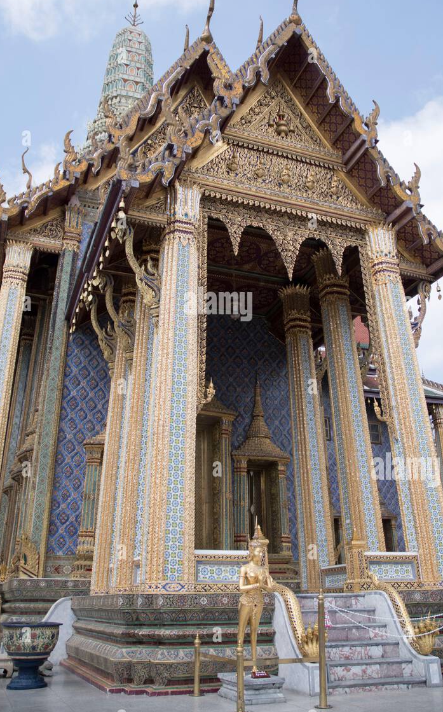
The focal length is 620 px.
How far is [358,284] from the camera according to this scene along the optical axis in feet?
30.2

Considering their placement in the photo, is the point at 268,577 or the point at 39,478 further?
the point at 39,478

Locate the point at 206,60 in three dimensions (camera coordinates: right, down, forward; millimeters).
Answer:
(-201, -4062, 8454)

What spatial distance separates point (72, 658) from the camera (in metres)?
7.15

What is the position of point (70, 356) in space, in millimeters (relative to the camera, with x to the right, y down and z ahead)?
(-2334, 7, 9618)

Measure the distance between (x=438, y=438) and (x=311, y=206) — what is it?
30.7 ft

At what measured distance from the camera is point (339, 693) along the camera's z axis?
4.75 meters

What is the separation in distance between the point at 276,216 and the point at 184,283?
172cm

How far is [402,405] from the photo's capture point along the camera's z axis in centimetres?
704

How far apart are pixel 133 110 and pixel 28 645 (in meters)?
6.68

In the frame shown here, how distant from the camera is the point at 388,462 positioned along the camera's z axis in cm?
1393

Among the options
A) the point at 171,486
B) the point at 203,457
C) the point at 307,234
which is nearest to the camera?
the point at 171,486

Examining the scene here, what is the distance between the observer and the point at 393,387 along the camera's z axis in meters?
7.16

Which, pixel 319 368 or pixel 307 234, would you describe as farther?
pixel 319 368

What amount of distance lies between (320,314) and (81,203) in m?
4.40

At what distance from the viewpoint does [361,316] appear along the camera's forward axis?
10.2 metres

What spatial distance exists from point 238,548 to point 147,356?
146 inches

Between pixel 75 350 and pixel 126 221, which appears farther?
pixel 75 350

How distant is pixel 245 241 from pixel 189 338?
9.83 ft

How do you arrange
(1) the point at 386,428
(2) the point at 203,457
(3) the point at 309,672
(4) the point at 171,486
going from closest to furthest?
(3) the point at 309,672, (4) the point at 171,486, (2) the point at 203,457, (1) the point at 386,428

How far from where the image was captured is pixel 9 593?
8.27m

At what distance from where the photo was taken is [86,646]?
639cm

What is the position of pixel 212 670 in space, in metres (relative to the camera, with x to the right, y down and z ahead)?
(-0.07, 2.50, 5.06)
